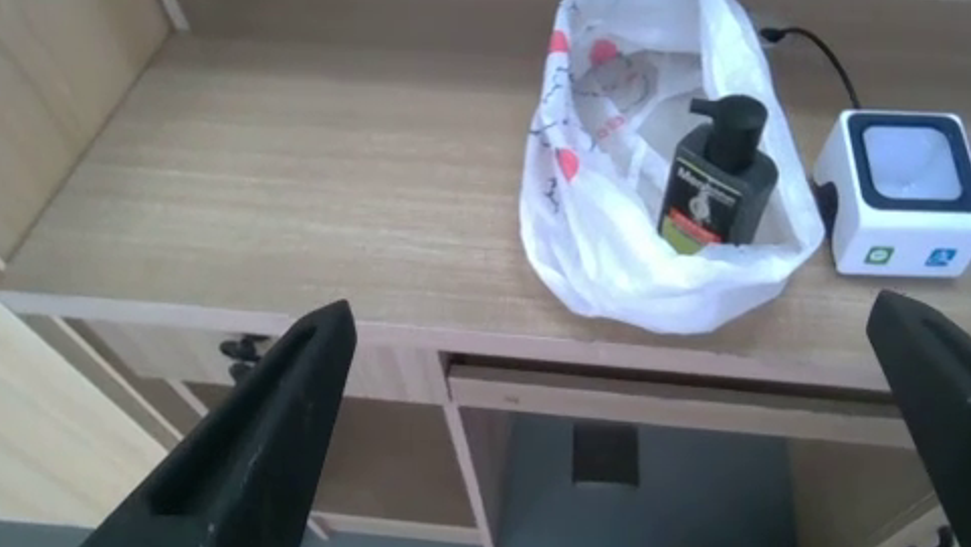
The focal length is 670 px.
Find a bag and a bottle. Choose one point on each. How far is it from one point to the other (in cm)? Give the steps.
Bag: pixel (653, 49), depth ≈ 59.8 cm
Bottle: pixel (723, 174), depth ≈ 41.3 cm
Gap across the image ≈ 16.2 cm
Depth gap = 59.8 - 41.3 = 18.5 cm
Total distance = √(gap across the image² + depth gap²) = √(16.2² + 18.5²) = 24.6 cm
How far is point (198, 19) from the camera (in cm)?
64.8
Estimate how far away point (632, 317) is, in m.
0.425
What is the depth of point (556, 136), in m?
0.452
